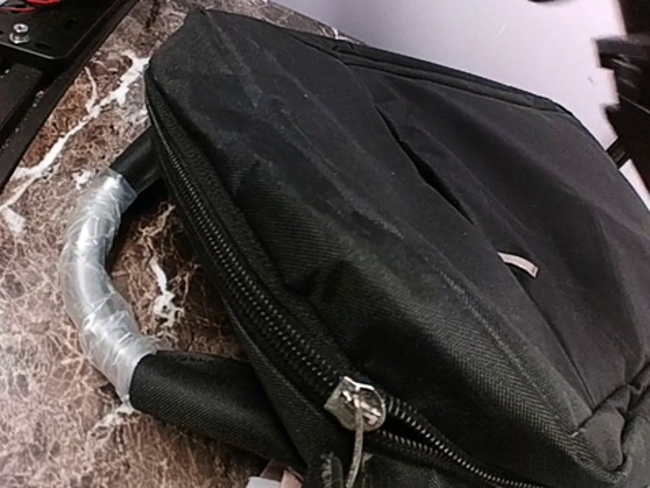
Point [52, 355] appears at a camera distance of 14.4 cm.
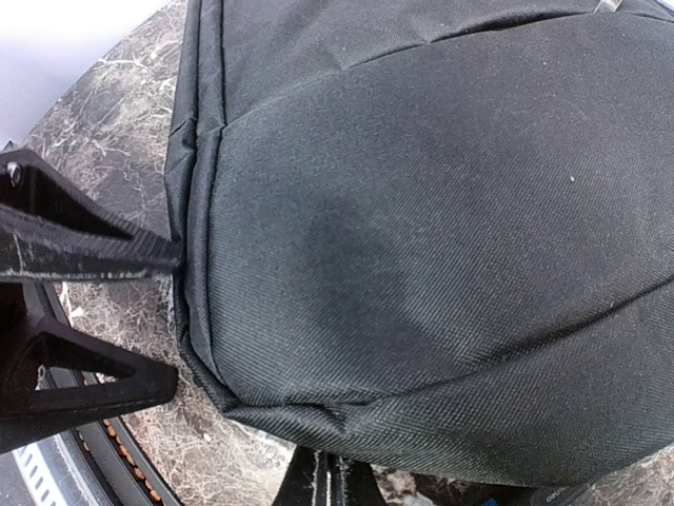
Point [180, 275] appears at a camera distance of 9.6 cm.
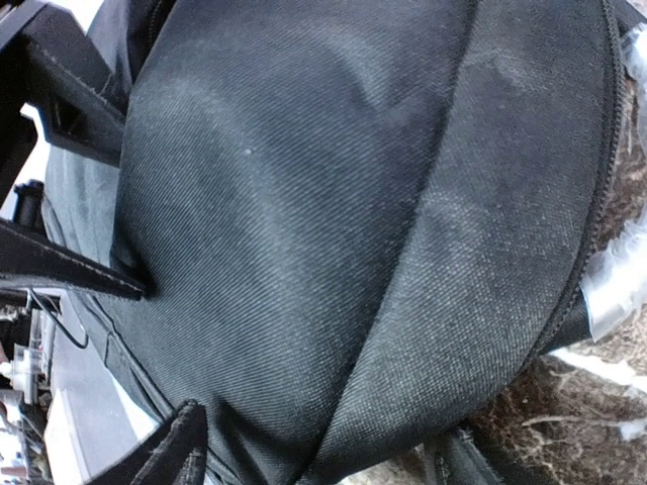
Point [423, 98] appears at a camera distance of 6.7 cm.
